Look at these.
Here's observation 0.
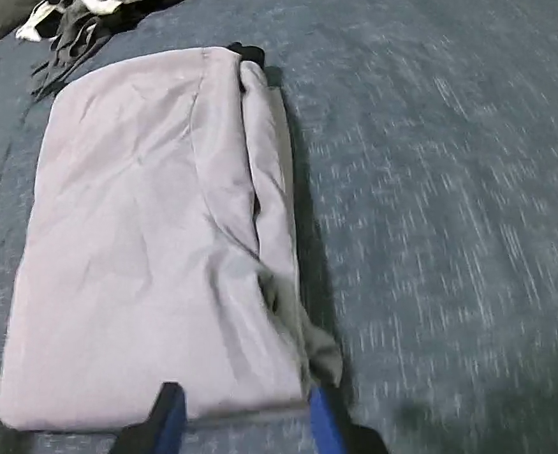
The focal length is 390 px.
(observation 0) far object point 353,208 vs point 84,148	point 84,148
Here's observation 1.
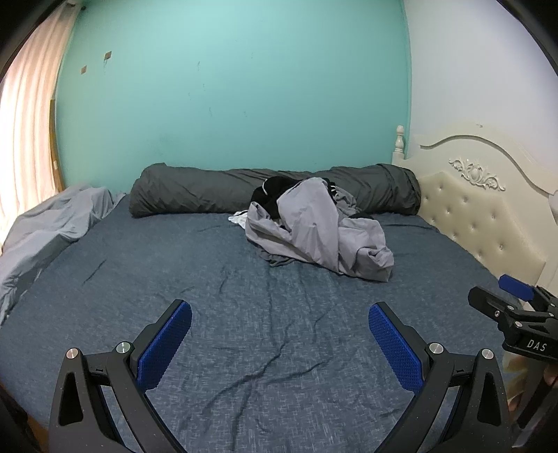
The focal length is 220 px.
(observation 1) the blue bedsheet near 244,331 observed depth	461 mm
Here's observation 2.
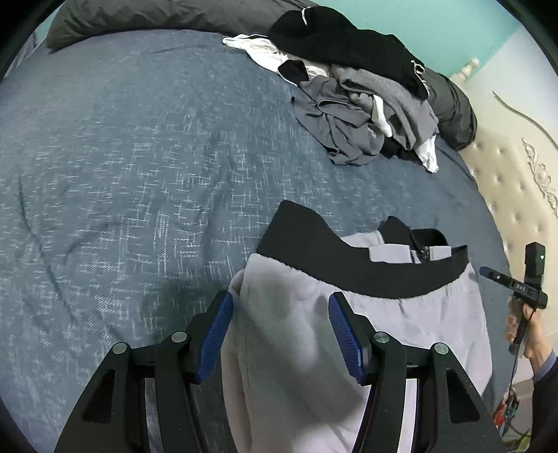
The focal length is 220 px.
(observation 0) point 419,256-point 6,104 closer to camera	point 419,256
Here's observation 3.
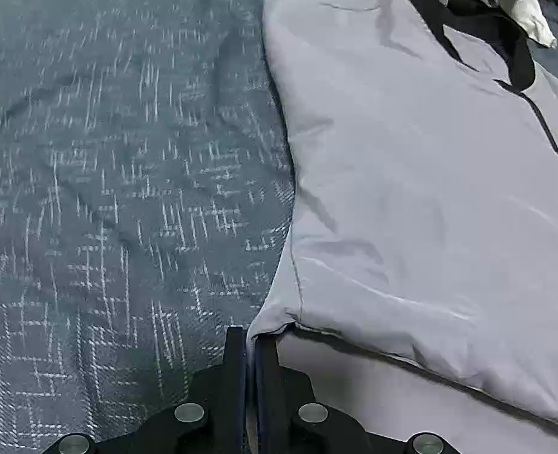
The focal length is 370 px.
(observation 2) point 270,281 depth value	138 mm
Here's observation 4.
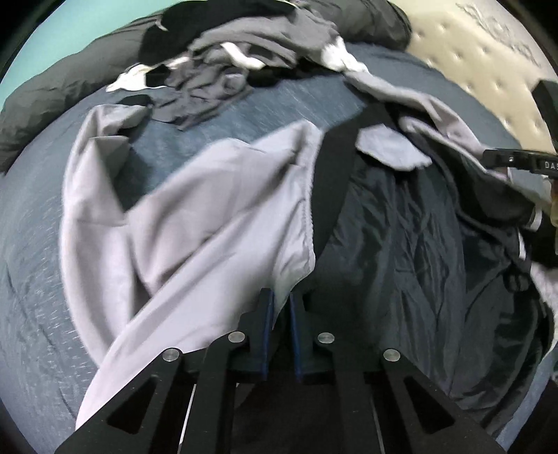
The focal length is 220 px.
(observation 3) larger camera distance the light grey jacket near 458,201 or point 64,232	the light grey jacket near 458,201
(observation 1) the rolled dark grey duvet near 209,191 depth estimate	979 mm
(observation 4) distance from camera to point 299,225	142 mm
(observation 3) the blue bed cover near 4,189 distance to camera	129 mm
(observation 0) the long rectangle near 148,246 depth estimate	229 mm
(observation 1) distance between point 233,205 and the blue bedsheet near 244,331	666 mm
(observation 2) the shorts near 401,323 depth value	162 mm
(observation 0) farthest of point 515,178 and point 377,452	point 515,178
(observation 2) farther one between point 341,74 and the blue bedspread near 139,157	point 341,74
